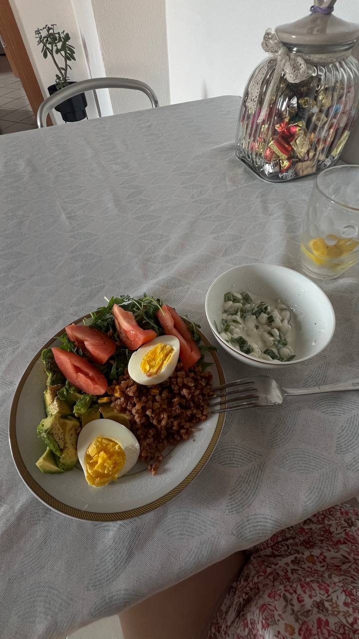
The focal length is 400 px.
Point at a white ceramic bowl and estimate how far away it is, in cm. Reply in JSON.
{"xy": [288, 294], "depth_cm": 45.1}
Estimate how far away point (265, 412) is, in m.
0.39
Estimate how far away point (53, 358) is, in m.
0.38
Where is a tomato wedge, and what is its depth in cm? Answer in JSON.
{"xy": [181, 333], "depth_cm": 40.4}
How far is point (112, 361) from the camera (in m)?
0.39
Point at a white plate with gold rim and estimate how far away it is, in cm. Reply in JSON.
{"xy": [116, 492], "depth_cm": 32.4}
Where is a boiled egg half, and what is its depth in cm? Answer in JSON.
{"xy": [106, 451], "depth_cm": 33.6}
